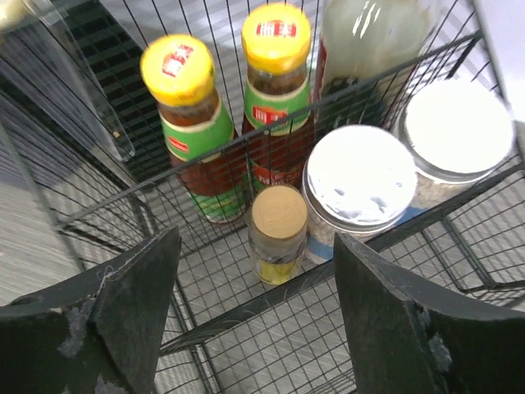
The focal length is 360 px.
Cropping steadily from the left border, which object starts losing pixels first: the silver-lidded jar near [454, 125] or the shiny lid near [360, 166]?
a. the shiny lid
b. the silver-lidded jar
a
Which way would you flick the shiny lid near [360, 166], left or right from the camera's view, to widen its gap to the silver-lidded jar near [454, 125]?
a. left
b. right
a
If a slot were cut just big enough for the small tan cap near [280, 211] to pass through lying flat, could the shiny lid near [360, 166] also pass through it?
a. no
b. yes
a
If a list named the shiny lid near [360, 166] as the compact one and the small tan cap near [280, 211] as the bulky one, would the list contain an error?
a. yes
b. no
a
